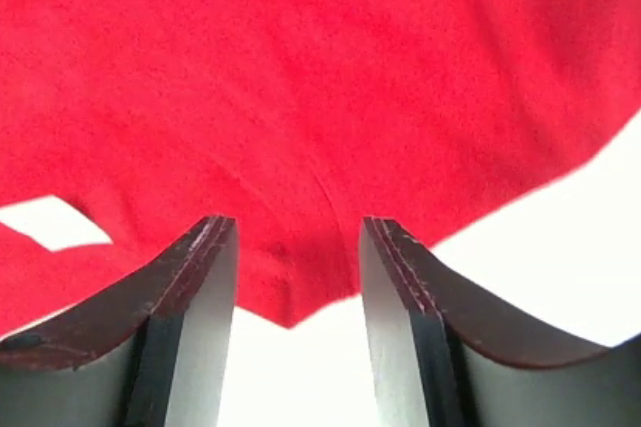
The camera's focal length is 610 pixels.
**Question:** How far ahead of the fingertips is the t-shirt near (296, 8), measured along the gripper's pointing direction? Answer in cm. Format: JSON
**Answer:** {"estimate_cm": 7.0}

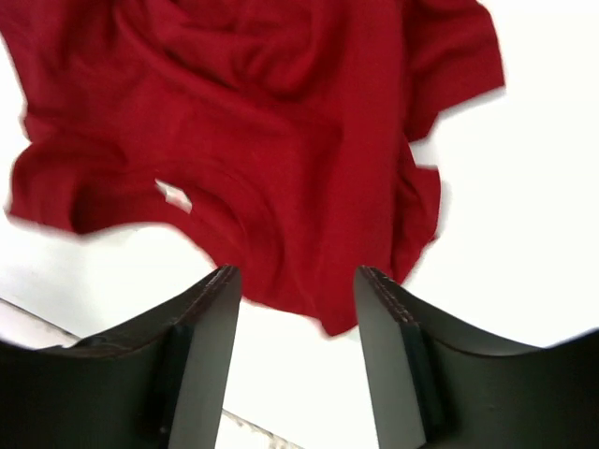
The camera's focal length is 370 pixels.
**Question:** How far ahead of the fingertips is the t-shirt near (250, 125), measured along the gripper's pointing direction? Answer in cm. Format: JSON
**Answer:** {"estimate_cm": 14.0}

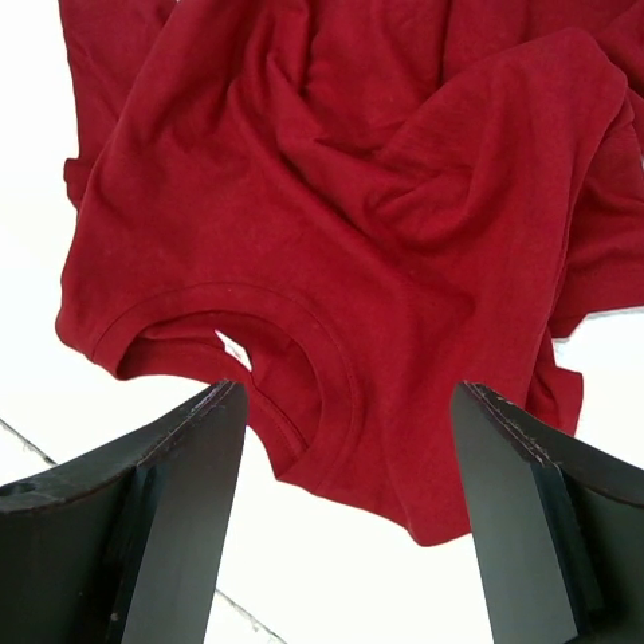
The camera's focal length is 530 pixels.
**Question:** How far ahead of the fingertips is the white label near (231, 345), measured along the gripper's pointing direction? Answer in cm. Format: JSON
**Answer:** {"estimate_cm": 13.1}

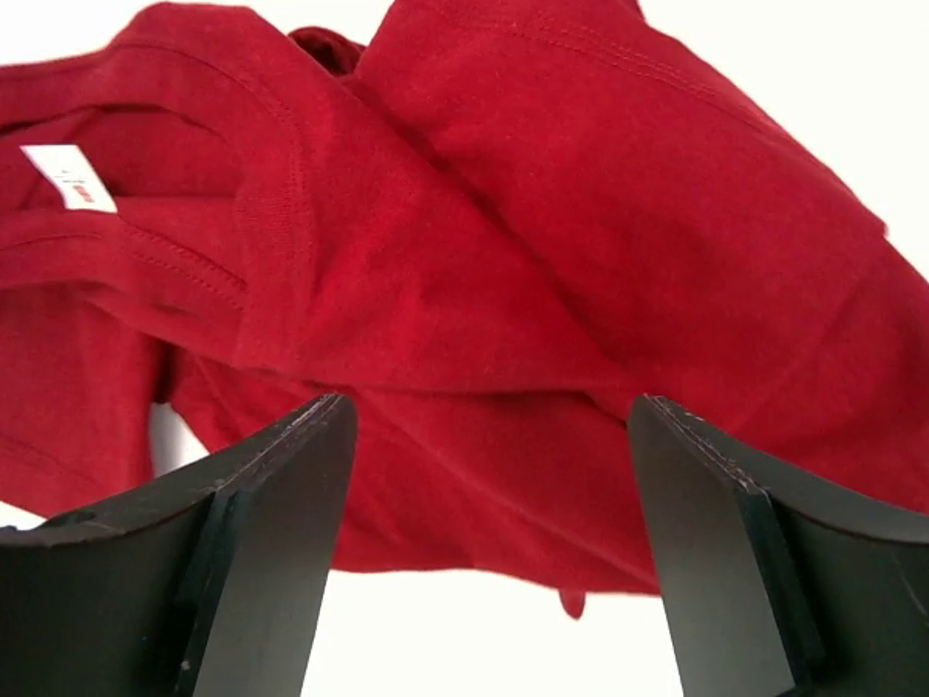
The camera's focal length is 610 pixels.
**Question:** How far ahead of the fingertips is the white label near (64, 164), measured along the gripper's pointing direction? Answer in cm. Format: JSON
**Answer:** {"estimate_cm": 10.0}

